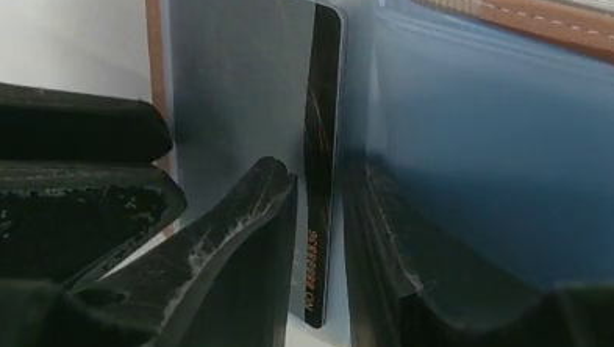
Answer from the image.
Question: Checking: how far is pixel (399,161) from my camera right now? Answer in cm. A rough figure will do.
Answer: about 14 centimeters

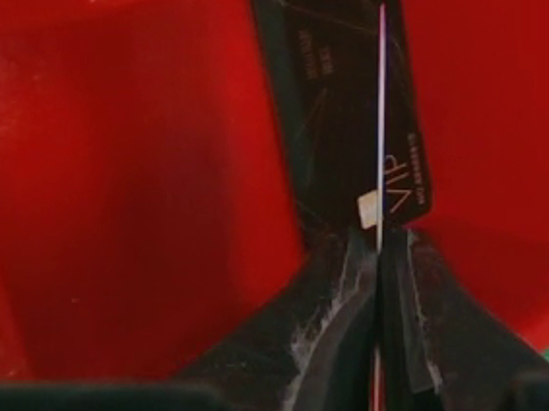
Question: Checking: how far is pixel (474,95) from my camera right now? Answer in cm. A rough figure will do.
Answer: about 25 centimeters

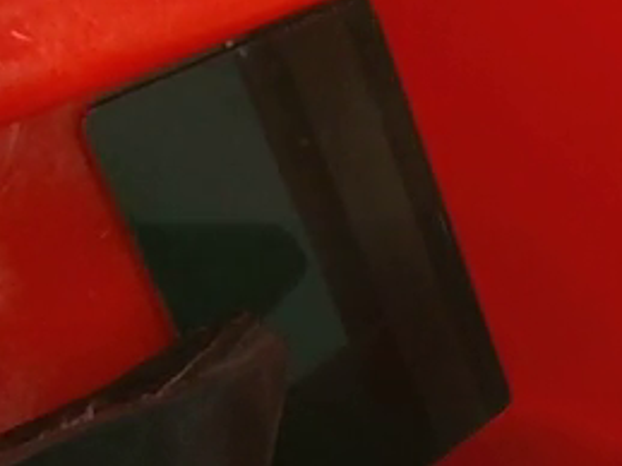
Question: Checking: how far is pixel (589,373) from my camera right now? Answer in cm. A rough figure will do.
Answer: about 18 centimeters

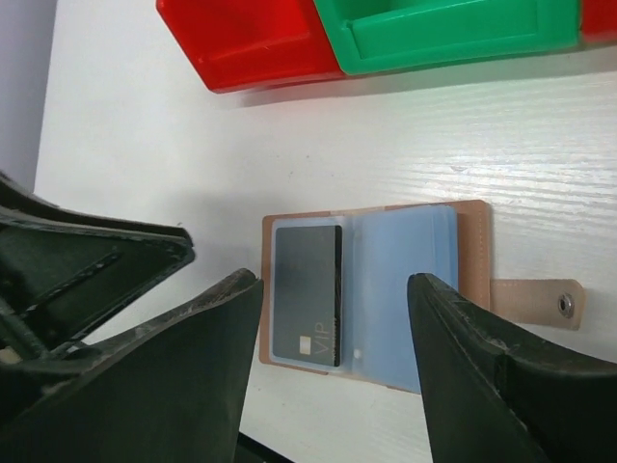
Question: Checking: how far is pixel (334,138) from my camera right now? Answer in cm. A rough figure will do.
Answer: about 27 centimeters

